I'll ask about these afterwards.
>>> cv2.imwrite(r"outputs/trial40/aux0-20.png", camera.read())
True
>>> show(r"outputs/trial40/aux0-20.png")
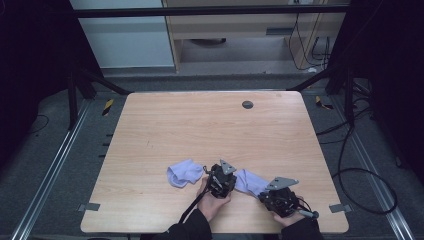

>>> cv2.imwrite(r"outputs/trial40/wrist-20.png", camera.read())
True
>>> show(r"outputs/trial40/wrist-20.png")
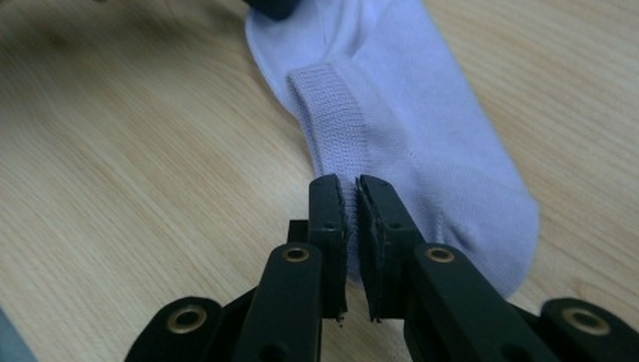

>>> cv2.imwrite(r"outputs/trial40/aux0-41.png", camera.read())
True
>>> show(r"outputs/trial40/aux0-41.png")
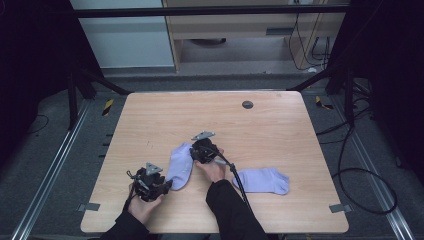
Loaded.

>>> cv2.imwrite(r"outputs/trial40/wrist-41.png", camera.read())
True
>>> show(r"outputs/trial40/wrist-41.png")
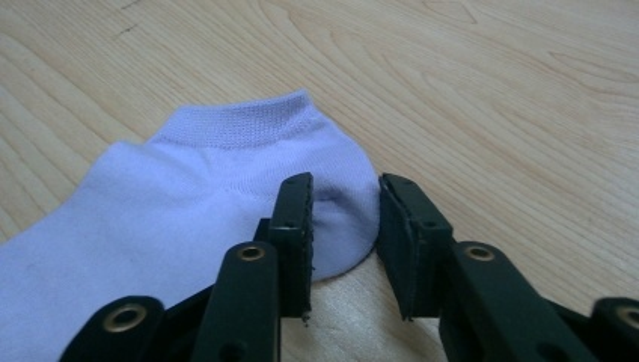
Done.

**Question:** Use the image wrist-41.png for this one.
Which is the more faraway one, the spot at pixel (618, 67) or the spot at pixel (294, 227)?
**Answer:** The spot at pixel (618, 67)

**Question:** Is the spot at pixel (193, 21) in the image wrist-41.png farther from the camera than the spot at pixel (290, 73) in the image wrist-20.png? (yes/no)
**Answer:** Yes

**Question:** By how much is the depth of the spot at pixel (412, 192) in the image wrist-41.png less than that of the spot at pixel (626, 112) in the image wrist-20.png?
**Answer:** 4.3 centimeters

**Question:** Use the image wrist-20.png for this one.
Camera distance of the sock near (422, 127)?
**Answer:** About 10.0 centimeters

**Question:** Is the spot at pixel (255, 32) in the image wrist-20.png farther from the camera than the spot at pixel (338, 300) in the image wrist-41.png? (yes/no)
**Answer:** Yes

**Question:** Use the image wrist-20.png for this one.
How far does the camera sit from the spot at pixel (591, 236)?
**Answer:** About 11.1 centimeters

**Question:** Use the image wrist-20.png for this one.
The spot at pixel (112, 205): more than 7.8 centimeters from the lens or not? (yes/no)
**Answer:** Yes

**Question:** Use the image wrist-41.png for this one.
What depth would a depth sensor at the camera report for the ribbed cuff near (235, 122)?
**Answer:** About 11.9 centimeters

